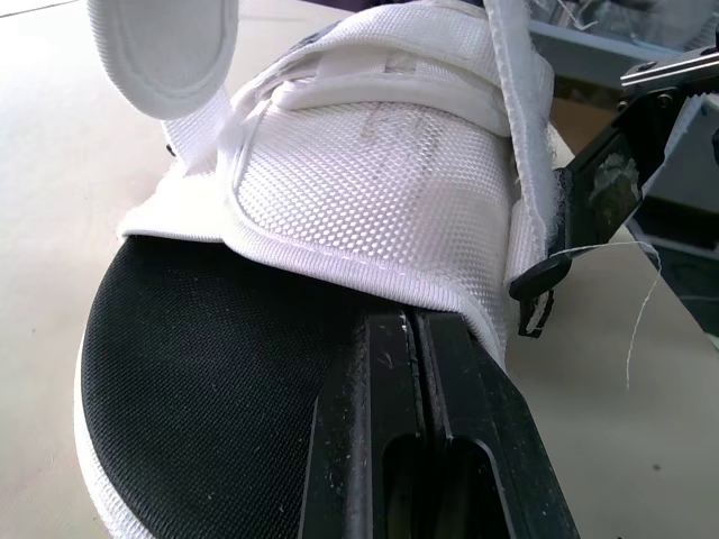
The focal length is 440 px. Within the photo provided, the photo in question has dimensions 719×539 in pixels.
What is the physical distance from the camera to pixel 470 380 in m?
0.06

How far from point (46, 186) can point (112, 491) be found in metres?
0.13

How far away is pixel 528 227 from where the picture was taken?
0.09 m

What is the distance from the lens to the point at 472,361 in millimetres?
65

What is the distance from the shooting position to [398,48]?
0.10m

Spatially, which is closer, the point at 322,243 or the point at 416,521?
the point at 416,521

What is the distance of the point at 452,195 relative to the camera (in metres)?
0.10

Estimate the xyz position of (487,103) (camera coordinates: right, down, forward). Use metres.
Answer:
(0.034, -0.044, 0.116)

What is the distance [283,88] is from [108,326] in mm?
68

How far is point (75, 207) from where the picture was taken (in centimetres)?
15.8

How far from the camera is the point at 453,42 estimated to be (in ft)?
0.34

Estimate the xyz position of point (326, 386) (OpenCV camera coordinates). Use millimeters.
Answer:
(-5, 17, 65)

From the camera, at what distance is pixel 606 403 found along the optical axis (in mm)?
124

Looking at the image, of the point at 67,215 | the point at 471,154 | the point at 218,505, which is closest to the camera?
the point at 218,505

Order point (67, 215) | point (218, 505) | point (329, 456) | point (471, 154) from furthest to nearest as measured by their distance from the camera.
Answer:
1. point (67, 215)
2. point (471, 154)
3. point (218, 505)
4. point (329, 456)

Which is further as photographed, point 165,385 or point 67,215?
point 67,215

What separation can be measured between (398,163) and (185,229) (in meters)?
0.05

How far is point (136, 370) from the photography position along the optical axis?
3.51 inches

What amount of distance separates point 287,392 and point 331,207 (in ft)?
0.14

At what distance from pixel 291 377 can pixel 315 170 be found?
0.05m

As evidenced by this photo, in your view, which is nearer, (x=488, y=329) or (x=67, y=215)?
(x=488, y=329)

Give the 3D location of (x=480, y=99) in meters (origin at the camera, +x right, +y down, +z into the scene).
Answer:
(0.032, -0.044, 0.114)

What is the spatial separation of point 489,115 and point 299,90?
0.05 m
